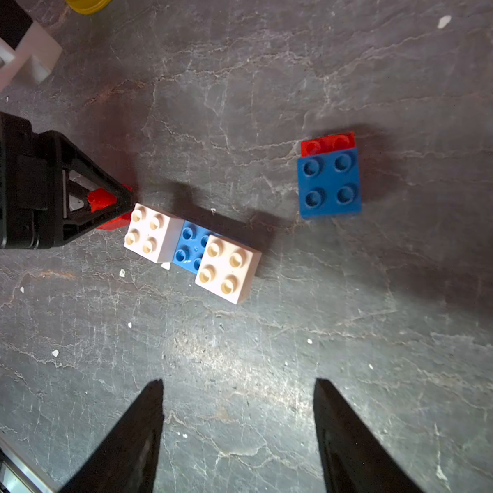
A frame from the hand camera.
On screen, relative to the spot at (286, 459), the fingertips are higher.
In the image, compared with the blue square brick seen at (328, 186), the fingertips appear lower.
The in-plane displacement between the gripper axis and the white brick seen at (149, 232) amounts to 6.1cm left and 0.7cm up.
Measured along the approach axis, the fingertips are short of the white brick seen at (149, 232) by 11.3cm.
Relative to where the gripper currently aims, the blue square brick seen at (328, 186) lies 5.0cm right and 4.6cm up.
